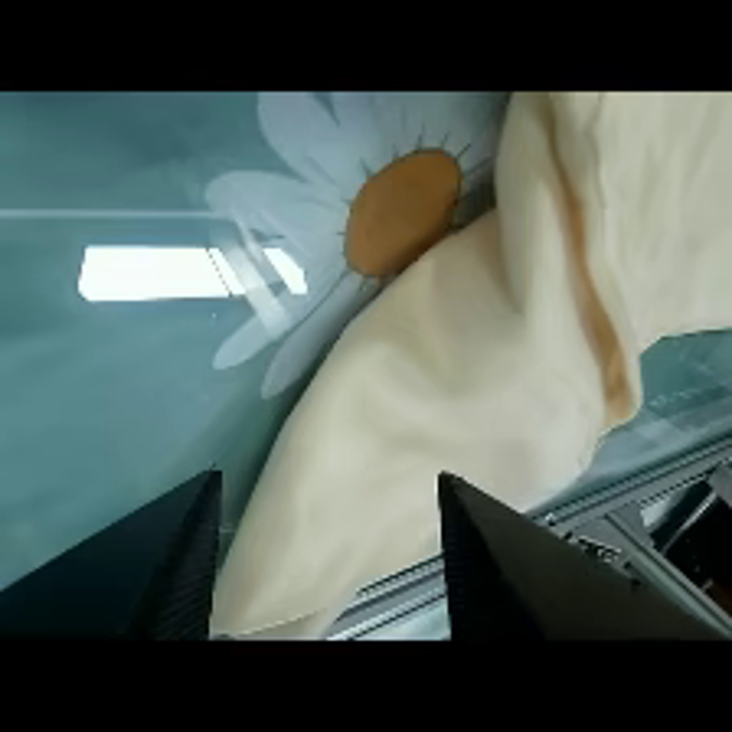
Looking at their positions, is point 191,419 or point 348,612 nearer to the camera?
point 191,419

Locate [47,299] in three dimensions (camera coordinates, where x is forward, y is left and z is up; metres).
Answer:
(0.157, 0.059, 0.016)

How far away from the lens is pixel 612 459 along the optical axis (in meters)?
0.445

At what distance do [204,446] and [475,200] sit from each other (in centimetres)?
10.2

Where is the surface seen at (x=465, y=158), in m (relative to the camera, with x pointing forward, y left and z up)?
(0.206, -0.033, 0.058)

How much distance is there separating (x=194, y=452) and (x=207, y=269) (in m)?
0.061

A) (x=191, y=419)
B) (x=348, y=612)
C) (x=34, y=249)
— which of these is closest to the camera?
(x=34, y=249)

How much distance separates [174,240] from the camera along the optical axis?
0.166 metres

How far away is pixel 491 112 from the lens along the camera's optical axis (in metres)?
0.203

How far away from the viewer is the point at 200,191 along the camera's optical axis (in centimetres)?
16.2

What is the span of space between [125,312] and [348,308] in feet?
0.218

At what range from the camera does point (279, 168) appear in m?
0.173

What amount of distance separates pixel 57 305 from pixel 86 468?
0.171 ft

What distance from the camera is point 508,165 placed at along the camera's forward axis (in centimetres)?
21.0

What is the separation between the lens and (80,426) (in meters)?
0.185

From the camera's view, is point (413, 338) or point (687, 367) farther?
point (687, 367)

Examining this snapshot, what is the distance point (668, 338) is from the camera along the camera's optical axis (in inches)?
14.67

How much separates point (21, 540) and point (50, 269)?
0.080m

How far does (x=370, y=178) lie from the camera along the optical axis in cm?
19.1

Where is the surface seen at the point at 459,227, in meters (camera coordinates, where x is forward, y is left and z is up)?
(0.222, -0.033, 0.043)

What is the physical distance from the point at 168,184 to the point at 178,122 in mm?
13

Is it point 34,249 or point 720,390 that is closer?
point 34,249

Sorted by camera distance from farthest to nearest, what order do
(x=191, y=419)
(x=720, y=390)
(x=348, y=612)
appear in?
(x=720, y=390) → (x=348, y=612) → (x=191, y=419)
